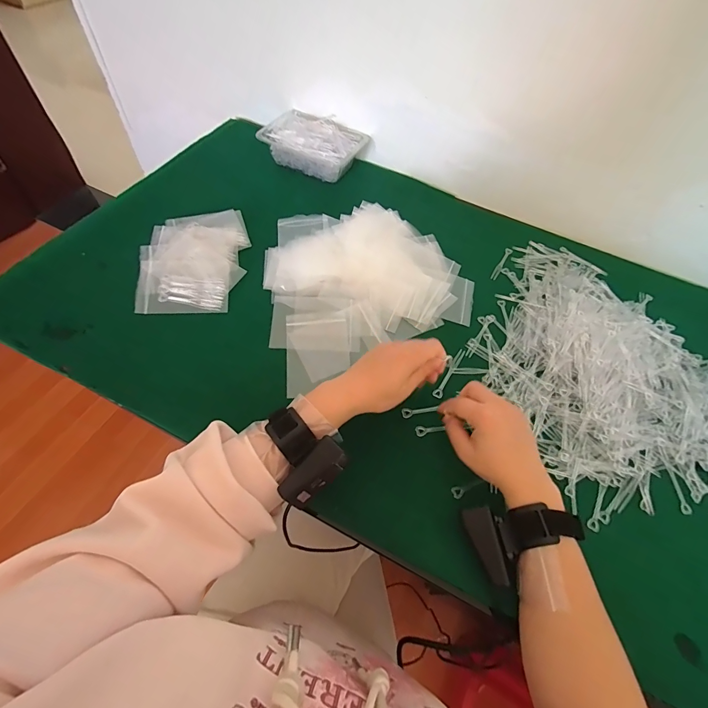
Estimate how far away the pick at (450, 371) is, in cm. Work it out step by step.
Opposite edges: (460, 349), (435, 397)
Physical size ≈ 7.3 cm
Size in pixels = √((460 - 435)² + (397 - 349)²) = 54 px
Focal length ≈ 370 px
Distance = focal length × physical size / size in pixels = 370 × 7.3 / 54 = 50.0 cm
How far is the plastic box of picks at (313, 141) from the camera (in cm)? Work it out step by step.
Opposite edges: (258, 130), (351, 165)
Physical size ≈ 18.8 cm
Size in pixels = √((351 - 258)² + (165 - 130)²) = 99 px
Distance = focal length × physical size / size in pixels = 370 × 18.8 / 99 = 70.3 cm
